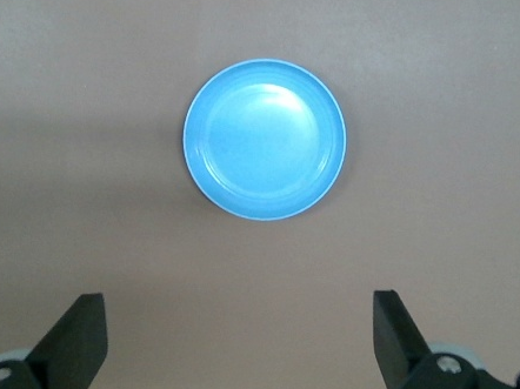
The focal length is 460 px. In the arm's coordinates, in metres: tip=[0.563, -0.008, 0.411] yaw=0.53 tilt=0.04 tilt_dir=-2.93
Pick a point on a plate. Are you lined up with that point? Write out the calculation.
Plate: at (265, 127)
Going straight down, the gripper lands at: (270, 148)
Gap right in the image ≈ -0.005 m
Gap up in the image ≈ 0.026 m
Image right, in the arm's axes = (cos(yaw), sin(yaw)) = (cos(0.53), sin(0.53)) = (0.863, 0.506)
Image up, in the arm's axes = (-sin(yaw), cos(yaw)) = (-0.506, 0.863)
Move = gap right × image right + gap up × image up = -0.005 × (0.863, 0.506) + 0.026 × (-0.506, 0.863) = (-0.017, 0.020) m
Goal = tip + move = (0.563, -0.008) + (-0.017, 0.020) = (0.546, 0.012) m
Distance to move = √((-0.017)² + 0.020²) = 0.026 m
Lined up (within 0.02 m)? 0.026 ≥ 0.02, so no
